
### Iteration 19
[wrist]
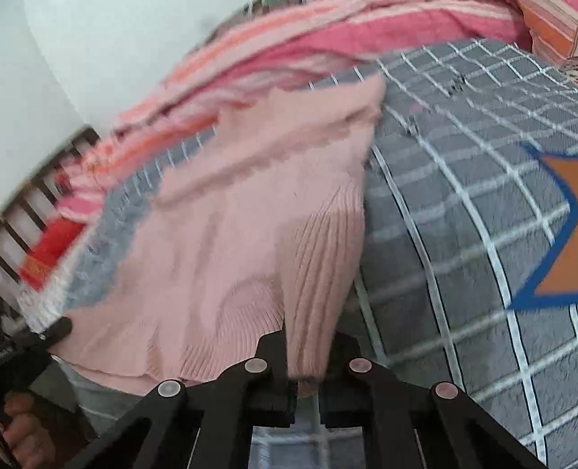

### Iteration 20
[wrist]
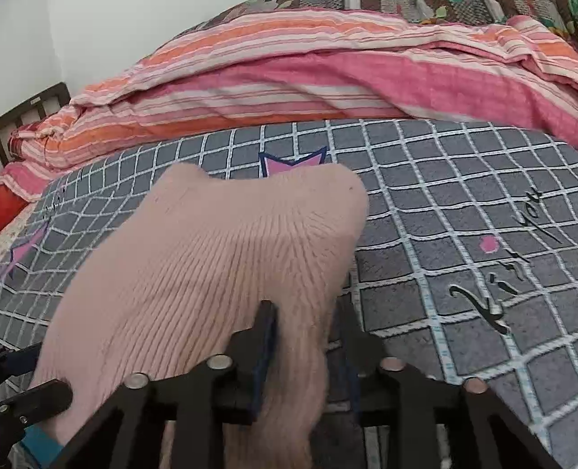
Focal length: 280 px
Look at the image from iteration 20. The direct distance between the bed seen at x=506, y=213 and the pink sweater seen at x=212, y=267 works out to 248 mm.
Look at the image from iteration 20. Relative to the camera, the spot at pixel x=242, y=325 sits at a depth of 115 mm.
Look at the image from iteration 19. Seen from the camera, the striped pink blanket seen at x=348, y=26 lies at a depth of 401 mm.
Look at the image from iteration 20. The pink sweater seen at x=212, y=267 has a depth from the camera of 146 mm.
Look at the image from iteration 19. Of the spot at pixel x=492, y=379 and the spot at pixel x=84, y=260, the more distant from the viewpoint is the spot at pixel x=84, y=260.
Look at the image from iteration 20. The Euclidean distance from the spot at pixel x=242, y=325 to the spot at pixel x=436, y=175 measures 241 mm.
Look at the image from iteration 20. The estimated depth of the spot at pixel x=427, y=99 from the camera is 307 mm.
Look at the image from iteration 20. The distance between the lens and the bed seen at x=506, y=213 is 197 mm.
